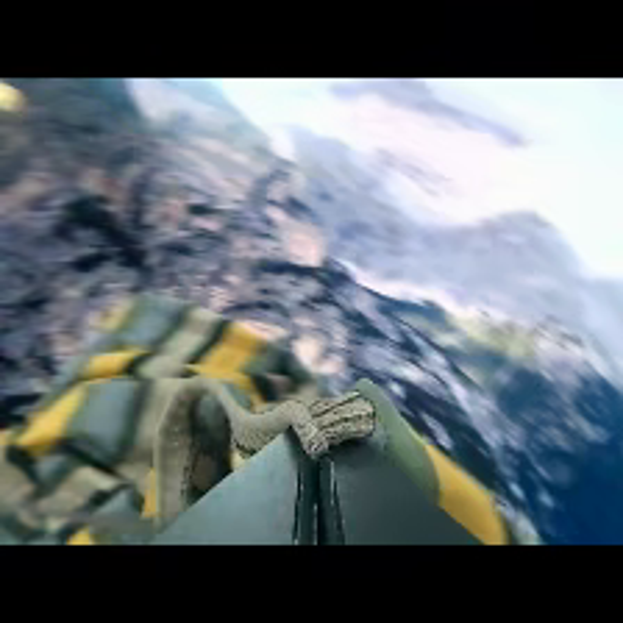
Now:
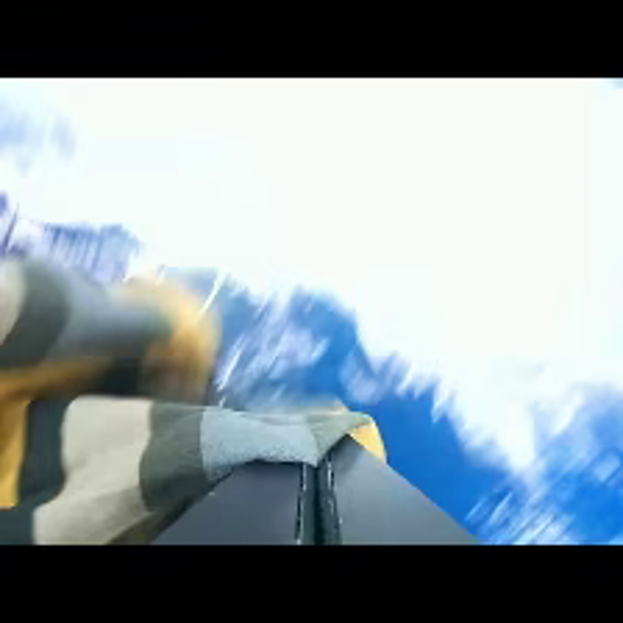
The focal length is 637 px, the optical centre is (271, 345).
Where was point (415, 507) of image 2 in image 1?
on the gripper
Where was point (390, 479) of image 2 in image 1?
on the gripper
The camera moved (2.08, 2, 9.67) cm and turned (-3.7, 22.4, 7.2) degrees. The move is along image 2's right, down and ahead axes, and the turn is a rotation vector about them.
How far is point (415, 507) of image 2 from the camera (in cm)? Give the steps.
Match in image 1: it moves with the camera, so can't triangulate
Depth by eye ≈ 11.5 cm
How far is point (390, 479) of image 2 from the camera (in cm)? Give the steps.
Match in image 1: it moves with the camera, so can't triangulate
Depth by eye ≈ 12.7 cm
